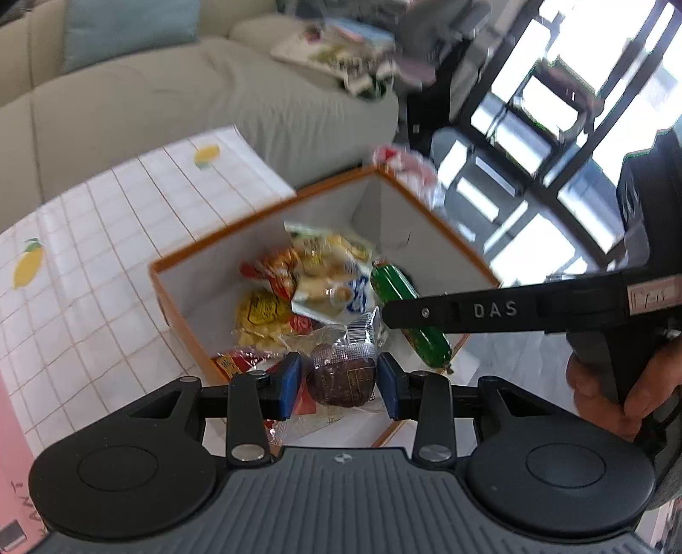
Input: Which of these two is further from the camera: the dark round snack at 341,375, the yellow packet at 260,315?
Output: The yellow packet, I'd say.
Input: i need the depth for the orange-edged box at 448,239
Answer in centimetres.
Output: 36.0 centimetres, roughly.
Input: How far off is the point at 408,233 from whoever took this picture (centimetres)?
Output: It's about 39.8 centimetres away.
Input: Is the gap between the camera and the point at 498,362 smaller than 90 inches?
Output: Yes
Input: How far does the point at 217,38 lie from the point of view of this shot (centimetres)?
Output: Estimated at 79.3 centimetres.
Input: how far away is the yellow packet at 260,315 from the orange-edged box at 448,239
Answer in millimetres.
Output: 230 millimetres or so.
